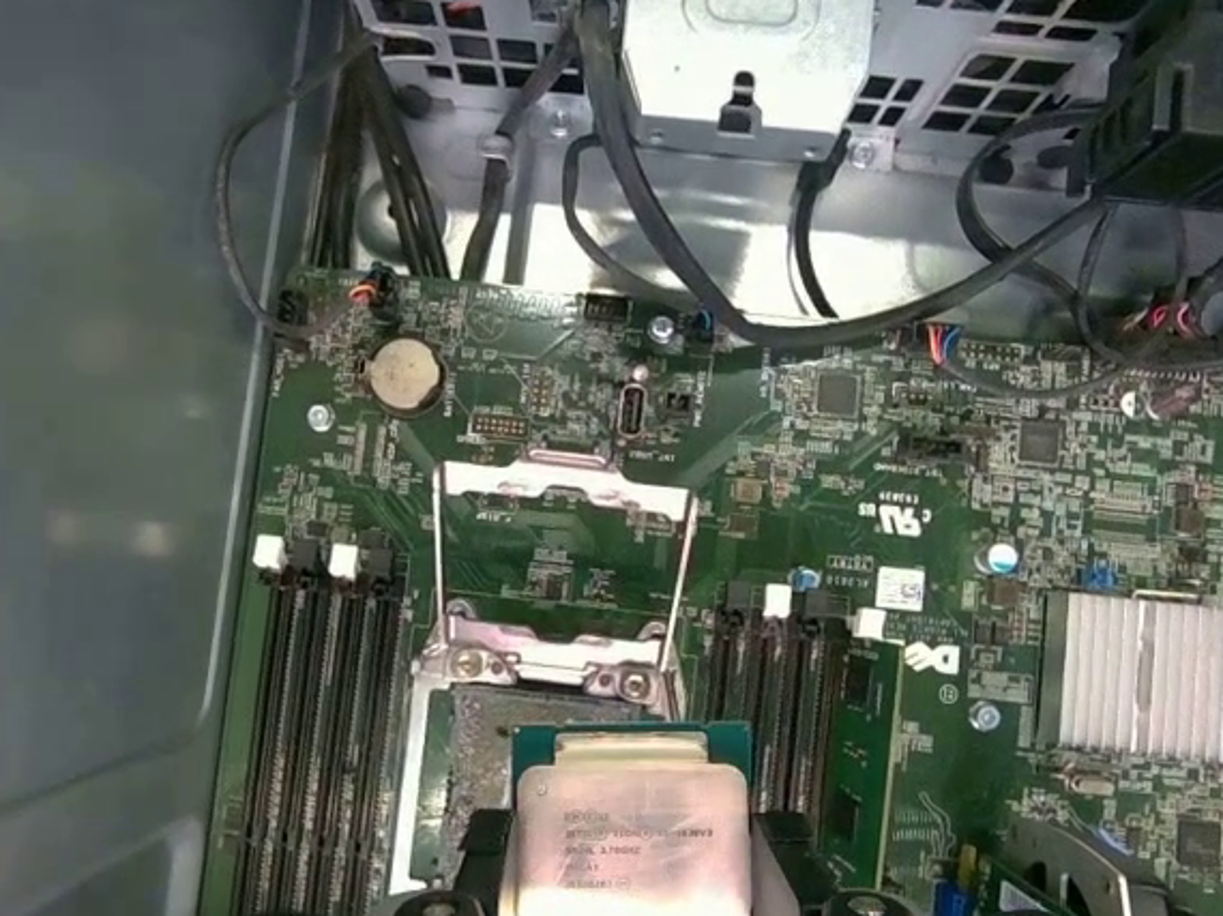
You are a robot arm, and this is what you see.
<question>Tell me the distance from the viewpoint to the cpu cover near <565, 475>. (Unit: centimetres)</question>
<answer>24.0</answer>
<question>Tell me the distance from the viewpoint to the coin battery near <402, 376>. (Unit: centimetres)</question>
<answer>23.8</answer>
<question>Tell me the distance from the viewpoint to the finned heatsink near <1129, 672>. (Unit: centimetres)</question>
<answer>22.3</answer>
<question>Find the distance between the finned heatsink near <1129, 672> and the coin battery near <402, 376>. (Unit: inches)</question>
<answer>8.3</answer>
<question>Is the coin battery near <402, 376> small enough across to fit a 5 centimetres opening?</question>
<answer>Yes.</answer>
